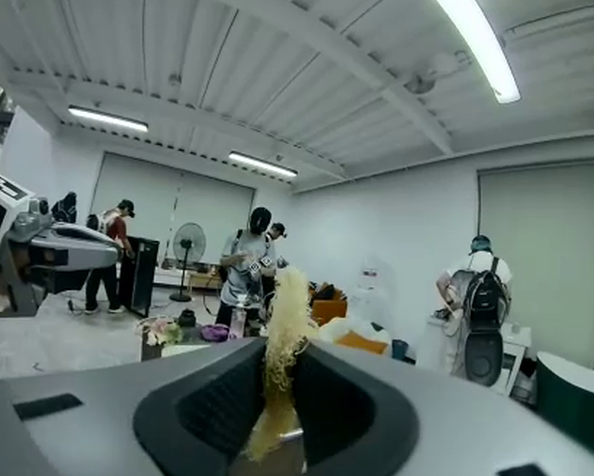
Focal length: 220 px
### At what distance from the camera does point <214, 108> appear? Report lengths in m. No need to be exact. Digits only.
2.6

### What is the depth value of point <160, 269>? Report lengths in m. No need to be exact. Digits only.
4.3

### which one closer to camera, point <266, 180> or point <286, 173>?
point <286, 173>

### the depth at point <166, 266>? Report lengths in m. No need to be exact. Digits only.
4.4

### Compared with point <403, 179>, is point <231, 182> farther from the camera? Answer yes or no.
Yes

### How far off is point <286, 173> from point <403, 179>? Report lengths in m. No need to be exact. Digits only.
1.9

